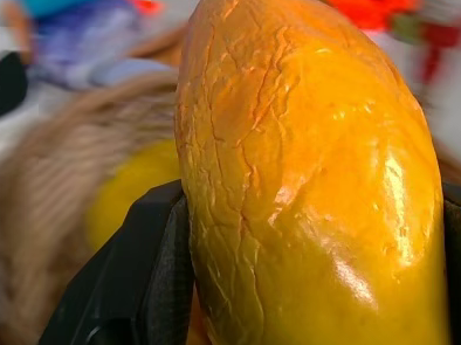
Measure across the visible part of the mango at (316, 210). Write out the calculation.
Real size ≈ 4.3 cm
Endpoints: (190, 219), (442, 203)
Size in the image = sqrt((442 - 190)^2 + (219 - 203)^2) = 253 px
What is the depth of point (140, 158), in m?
0.234
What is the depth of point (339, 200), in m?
0.069
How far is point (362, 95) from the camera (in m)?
0.076
